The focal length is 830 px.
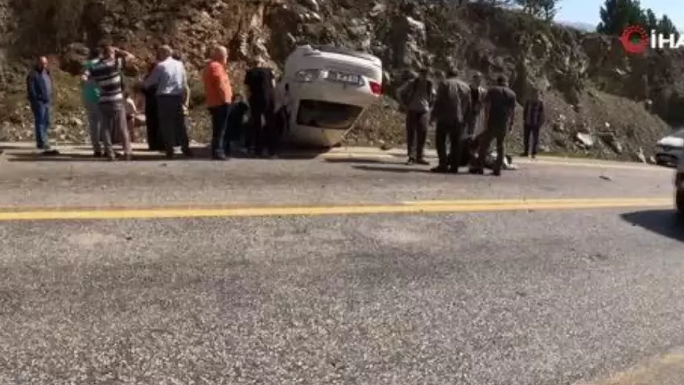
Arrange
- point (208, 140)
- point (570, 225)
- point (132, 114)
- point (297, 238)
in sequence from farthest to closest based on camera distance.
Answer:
1. point (208, 140)
2. point (132, 114)
3. point (570, 225)
4. point (297, 238)

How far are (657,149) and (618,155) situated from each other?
219 inches

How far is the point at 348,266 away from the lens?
7047 mm

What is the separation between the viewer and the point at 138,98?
20.3 m

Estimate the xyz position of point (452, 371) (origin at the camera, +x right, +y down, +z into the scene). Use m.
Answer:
(0.66, 1.08, 5.01)

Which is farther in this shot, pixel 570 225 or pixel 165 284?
pixel 570 225

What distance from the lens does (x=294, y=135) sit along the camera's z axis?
1522 centimetres

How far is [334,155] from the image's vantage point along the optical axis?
615 inches

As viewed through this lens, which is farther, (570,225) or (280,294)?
(570,225)

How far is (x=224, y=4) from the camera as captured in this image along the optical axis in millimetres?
23562

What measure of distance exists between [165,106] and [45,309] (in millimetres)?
8355

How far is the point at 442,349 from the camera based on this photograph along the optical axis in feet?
17.6

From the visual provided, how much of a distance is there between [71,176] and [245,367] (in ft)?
22.1

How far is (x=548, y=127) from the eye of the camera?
96.6ft

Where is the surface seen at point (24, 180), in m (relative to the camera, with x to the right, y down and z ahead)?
(-3.94, -0.16, 10.25)

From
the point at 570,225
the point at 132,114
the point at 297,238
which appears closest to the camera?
the point at 297,238

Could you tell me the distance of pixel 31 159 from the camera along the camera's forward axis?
41.4ft

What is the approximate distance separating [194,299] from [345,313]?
1.06 metres

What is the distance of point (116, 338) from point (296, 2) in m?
21.1

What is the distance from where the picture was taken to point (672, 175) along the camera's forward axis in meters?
19.8

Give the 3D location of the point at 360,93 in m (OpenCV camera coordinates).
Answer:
(0.32, -1.70, 14.45)

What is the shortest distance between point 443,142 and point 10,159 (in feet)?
22.9

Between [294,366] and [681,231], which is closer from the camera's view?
[294,366]
